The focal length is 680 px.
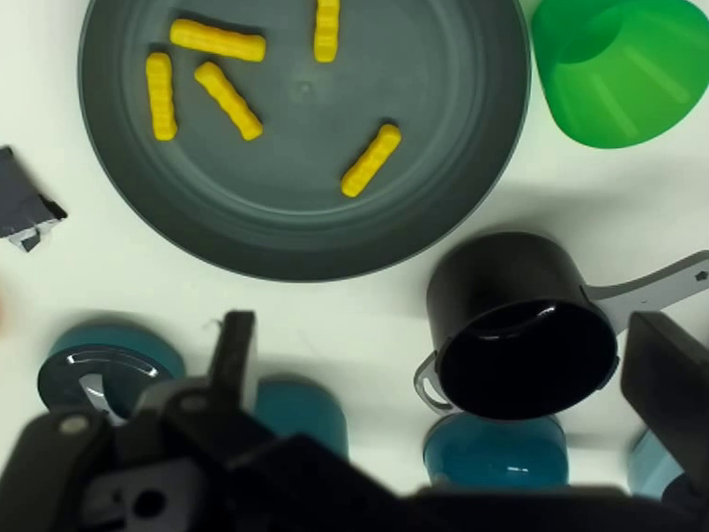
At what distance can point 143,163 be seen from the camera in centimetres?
42.1

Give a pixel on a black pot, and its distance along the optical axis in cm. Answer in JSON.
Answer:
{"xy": [498, 282], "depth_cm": 43.3}

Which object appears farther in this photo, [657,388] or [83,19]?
[83,19]

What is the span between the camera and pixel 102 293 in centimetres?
50.3

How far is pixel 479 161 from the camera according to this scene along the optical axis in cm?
42.2

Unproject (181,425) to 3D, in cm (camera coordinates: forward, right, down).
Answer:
(10.9, -2.8, 2.6)

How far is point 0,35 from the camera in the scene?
0.379m

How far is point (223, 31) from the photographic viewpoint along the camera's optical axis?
37.6 cm

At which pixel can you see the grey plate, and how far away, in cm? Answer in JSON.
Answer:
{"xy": [303, 259], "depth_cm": 45.9}

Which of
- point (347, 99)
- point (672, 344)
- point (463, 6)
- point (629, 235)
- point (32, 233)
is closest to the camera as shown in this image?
point (672, 344)

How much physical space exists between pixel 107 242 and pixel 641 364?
0.399 metres

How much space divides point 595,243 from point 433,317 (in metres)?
0.128

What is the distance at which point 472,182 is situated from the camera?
426mm

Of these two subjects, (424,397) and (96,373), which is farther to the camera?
(424,397)

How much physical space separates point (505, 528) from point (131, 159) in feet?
1.231

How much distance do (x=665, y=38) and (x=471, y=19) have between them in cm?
9.8

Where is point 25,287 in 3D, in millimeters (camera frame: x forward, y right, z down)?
(496, -246, 16)

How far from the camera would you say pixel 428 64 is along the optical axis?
401 millimetres

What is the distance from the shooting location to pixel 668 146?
0.450 meters
